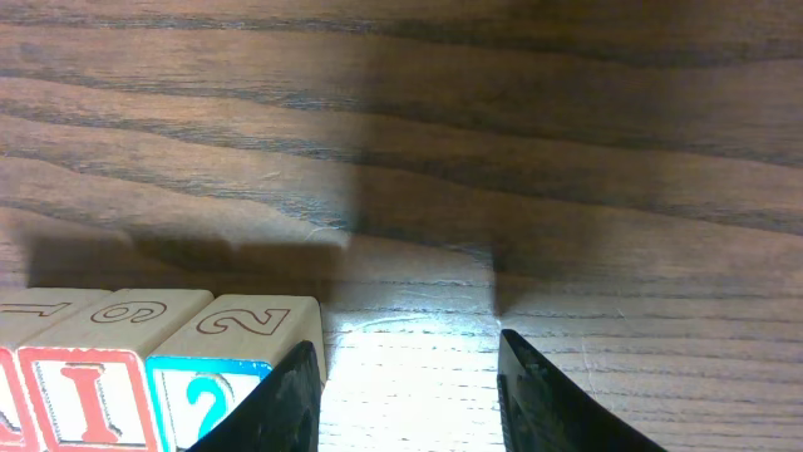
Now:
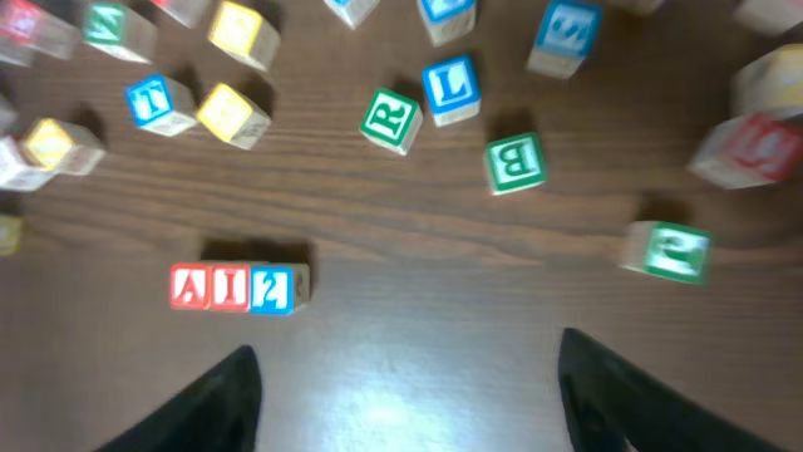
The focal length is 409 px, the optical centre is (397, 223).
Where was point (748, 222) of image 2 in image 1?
out of view
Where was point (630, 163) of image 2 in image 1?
out of view
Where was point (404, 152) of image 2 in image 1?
out of view
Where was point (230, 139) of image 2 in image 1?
out of view
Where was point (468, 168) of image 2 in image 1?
out of view
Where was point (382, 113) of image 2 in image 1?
out of view
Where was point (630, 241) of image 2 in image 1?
out of view
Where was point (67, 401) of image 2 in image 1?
out of view
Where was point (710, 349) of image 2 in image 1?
out of view
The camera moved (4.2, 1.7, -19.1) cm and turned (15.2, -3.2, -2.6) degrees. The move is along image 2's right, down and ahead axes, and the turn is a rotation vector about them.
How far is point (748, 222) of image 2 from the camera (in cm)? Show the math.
Match in image 1: out of view, so can't triangulate
Estimated depth ≈ 24.8 cm
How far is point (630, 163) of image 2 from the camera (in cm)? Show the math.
Match in image 1: out of view, so can't triangulate
Estimated depth ≈ 26.0 cm
